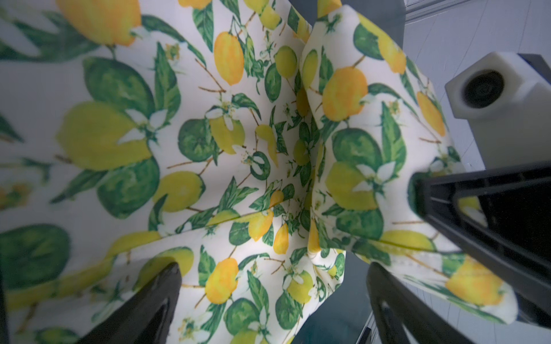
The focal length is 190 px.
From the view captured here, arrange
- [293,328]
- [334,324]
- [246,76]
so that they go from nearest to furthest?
[246,76] < [293,328] < [334,324]

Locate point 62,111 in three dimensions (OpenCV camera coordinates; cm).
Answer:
(-7.2, -1.8, 6.6)

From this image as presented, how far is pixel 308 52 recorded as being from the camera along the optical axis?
122 mm

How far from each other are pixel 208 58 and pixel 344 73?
2.89 inches

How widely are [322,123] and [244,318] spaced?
0.418ft

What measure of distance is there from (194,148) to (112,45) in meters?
0.048

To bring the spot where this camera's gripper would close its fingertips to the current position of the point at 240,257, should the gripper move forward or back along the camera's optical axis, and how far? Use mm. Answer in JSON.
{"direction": "forward", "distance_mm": 31}

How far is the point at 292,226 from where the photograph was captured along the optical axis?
16.3cm

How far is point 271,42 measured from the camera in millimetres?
132

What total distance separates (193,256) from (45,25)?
0.334ft

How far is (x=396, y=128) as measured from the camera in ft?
0.322

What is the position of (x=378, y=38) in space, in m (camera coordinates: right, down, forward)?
(0.059, -0.066, 0.107)

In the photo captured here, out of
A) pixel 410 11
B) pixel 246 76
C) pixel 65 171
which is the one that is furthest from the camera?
pixel 410 11

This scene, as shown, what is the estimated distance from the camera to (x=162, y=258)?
0.302ft

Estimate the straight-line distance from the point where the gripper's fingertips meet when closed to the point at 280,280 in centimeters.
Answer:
6.6

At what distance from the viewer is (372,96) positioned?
0.333 feet

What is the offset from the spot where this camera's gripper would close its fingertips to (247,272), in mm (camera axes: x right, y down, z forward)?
(-16, 16, 37)

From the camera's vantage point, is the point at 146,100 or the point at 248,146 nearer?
the point at 146,100

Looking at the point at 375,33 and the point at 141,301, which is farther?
the point at 375,33

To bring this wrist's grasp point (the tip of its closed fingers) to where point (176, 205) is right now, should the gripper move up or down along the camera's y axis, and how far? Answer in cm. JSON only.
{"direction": "up", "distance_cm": 3.2}

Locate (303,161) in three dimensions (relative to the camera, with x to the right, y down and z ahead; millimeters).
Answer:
(27, -4, 170)

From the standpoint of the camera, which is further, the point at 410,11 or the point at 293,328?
the point at 410,11

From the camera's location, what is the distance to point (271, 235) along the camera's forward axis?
0.146 meters

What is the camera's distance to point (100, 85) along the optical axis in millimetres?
73

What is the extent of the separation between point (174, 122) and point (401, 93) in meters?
0.119

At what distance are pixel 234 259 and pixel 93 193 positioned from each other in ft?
0.263

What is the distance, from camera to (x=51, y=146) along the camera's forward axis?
6.5 cm
